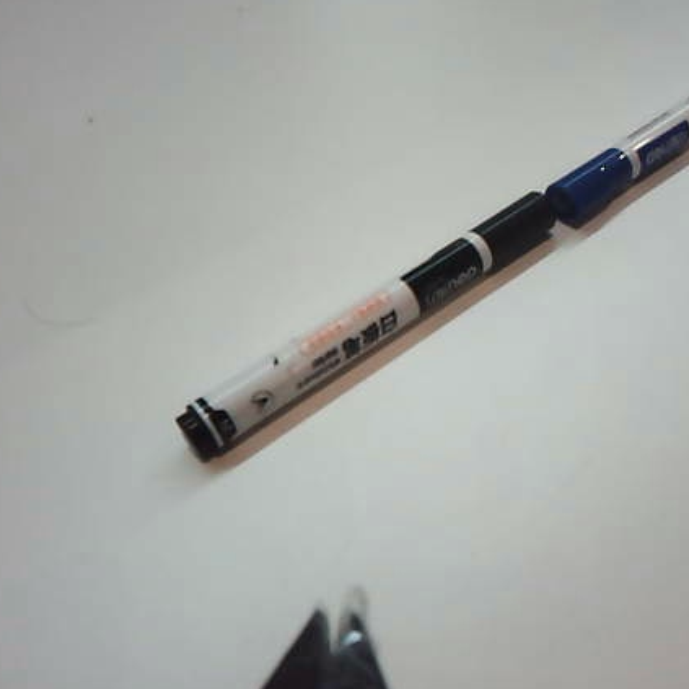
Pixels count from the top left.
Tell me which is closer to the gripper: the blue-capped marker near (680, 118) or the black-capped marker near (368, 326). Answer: black-capped marker
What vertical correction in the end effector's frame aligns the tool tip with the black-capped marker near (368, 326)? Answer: 0.025 m down
